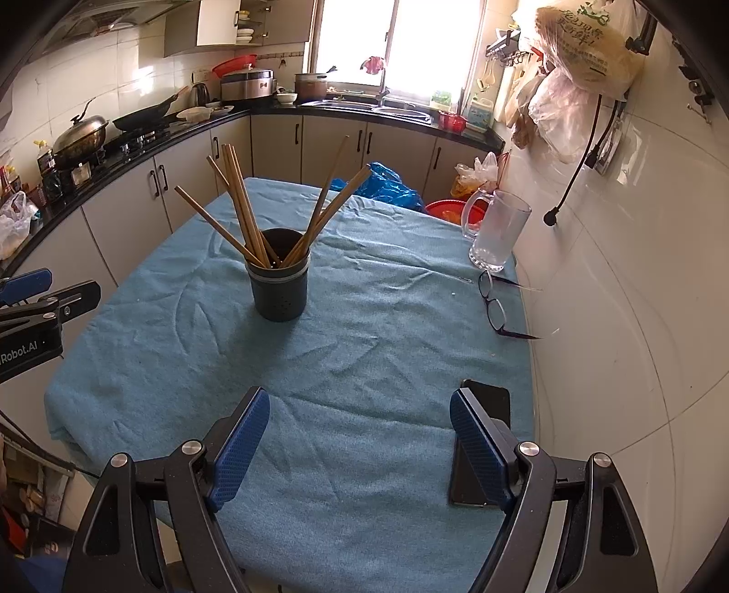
| depth of the dark perforated utensil holder | 322mm |
| the point at (572,260) vs the black phone closest | the black phone |
| the point at (141,168) range from camera | 741mm |
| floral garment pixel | floral garment not visible |
